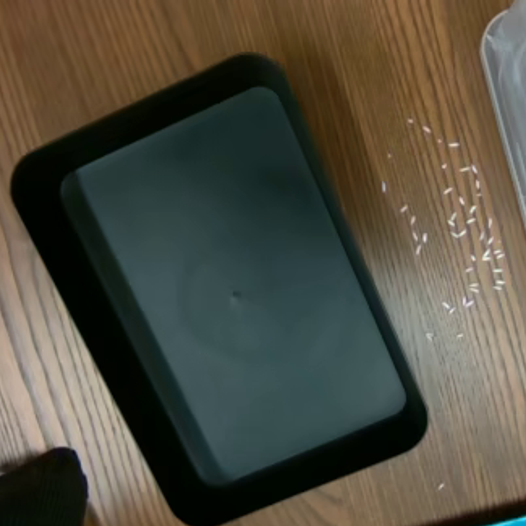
Q: Let's figure out how wide the black tray at (177, 203) is. [metres]
A: The black tray at (177, 203): about 0.192 m.
Q: Guess the length of the black tray at (177, 203). [metres]
A: About 0.285 m, I think.
Q: At what distance from the camera does the black tray at (177, 203) appear? [metres]
A: Looks like 0.364 m.
